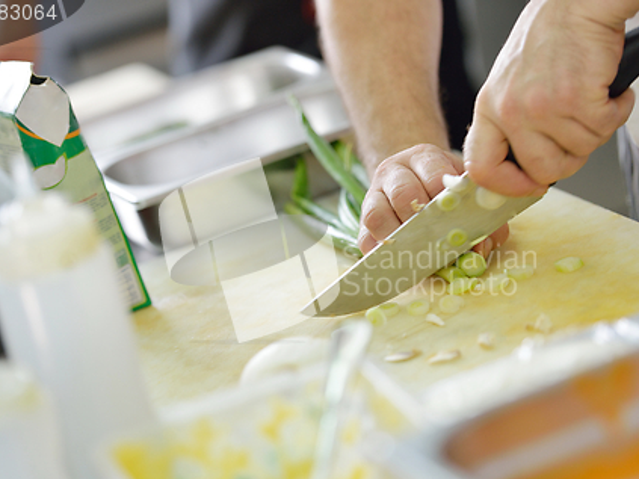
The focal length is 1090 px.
Query: Would a 2.3 inches slot accommodate the stainless steel tray located at (x=218, y=136) widthwise? Format: JSON
Result: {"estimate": false}
Query: If you measured straight from the stainless steel tray located at (x=218, y=136) to the plastic bottle cap located at (x=40, y=231) with a ruler, what would you get, in inches? Format: JSON
Result: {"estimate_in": 22.4}
Query: Ranking the plastic bottle cap located at (x=40, y=231) and the stainless steel tray located at (x=218, y=136) by distance from the camera, which comes out farther? Format: JSON
Result: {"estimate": "stainless steel tray"}
